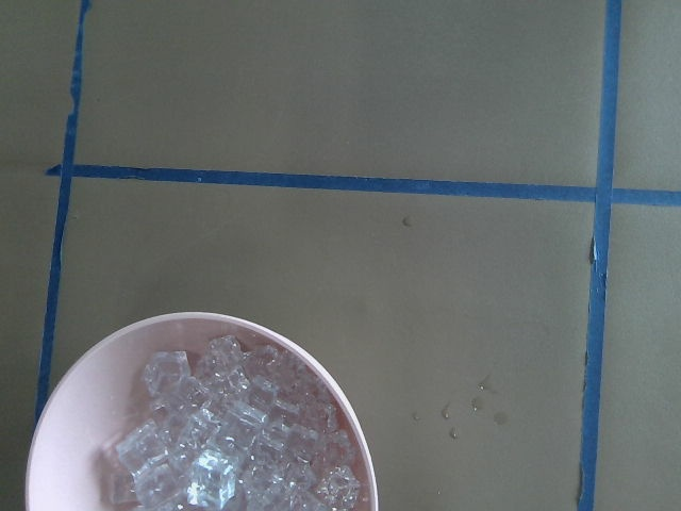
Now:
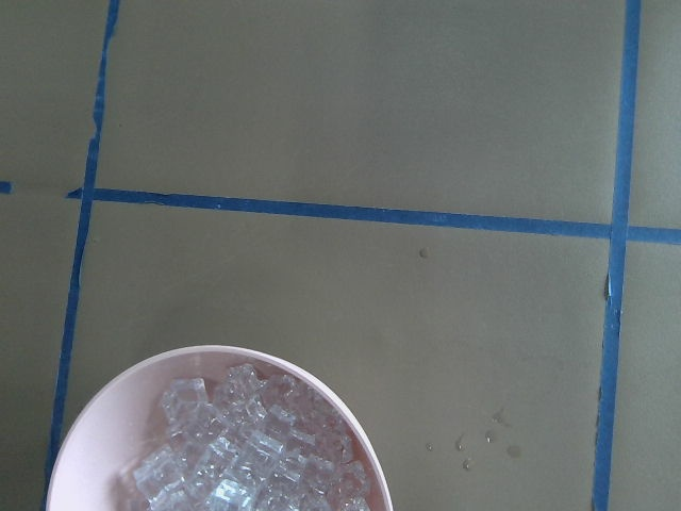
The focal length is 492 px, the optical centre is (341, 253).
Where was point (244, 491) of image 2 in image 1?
[226, 460]
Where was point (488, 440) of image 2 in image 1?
[475, 407]
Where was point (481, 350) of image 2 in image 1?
[466, 318]
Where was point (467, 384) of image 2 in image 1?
[453, 352]
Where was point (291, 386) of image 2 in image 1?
[273, 356]
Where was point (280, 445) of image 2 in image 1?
[263, 415]
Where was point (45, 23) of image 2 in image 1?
out of view
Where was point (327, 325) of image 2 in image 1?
[311, 296]
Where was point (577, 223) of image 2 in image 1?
[561, 186]
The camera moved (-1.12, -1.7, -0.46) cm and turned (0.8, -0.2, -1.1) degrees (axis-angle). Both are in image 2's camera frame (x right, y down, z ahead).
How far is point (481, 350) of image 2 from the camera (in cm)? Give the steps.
In image 1: (466, 318)
Lens distortion: small
Corrected for the turn = (466, 318) rotated by (-0.8, 0.2, 1.1) degrees = (467, 327)
Parallax in y = 327 - 350 = -23 px
Pixels from centre = 327 - 253 = 74 px
Depth = (focal length · move down - pixels from centre · move ahead) / parallax = (492 · (-1.7) - 74 · (-0.46)) / (-23) = (-836.4 - (-34.04)) / (-23) = -802.36 / (-23) = 34.9 cm
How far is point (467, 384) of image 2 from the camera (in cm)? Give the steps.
In image 1: (453, 352)
Lens distortion: small
Corrected for the turn = (453, 352) rotated by (-0.8, 0.2, 1.1) degrees = (453, 361)
Parallax in y = 361 - 384 = -23 px
Pixels from centre = 361 - 253 = 108 px
Depth = (focal length · move down - pixels from centre · move ahead) / parallax = (492 · (-1.7) - 108 · (-0.46)) / (-23) = (-836.4 - (-49.68)) / (-23) = -786.72 / (-23) = 34.2 cm
